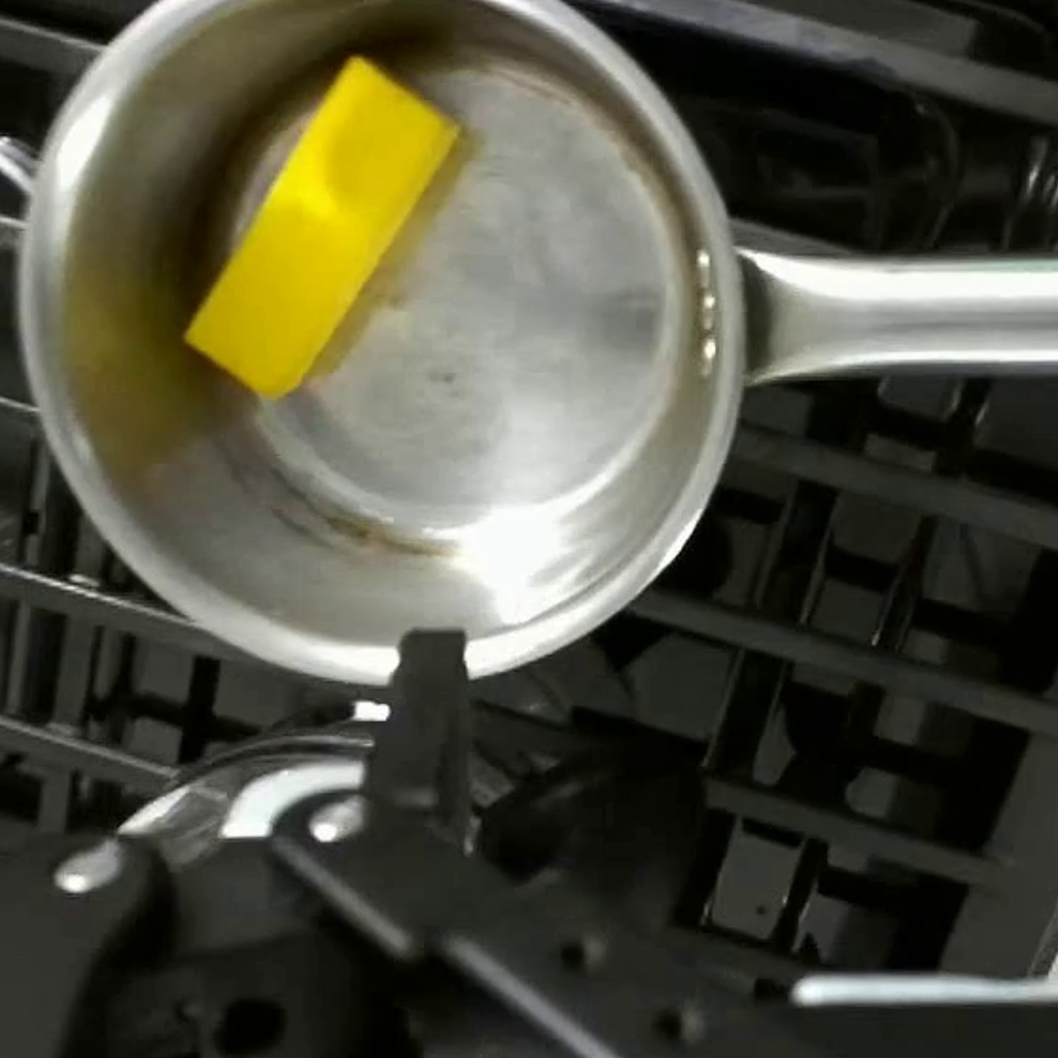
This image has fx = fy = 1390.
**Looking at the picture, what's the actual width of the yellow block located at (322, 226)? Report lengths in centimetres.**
3.2 cm

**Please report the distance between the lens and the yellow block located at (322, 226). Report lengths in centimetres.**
33.6 cm

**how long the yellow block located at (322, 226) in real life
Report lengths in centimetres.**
8.3 cm

